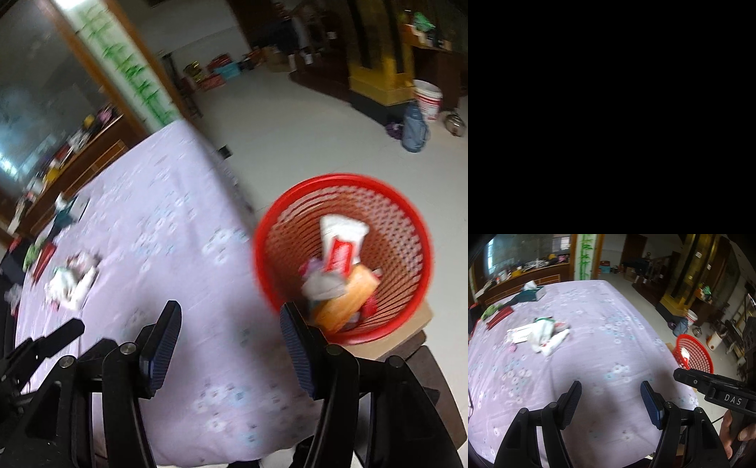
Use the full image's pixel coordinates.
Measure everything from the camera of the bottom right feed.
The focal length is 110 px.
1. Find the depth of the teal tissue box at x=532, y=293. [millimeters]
About 369 millimeters
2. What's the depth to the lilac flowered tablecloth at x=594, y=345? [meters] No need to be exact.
About 0.30 meters
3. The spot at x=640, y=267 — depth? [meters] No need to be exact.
About 2.34 meters
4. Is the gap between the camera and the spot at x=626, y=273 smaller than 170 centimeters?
No
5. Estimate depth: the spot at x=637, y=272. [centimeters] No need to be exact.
About 256 centimeters
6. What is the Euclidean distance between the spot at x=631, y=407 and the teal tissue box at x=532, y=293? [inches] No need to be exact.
About 24 inches
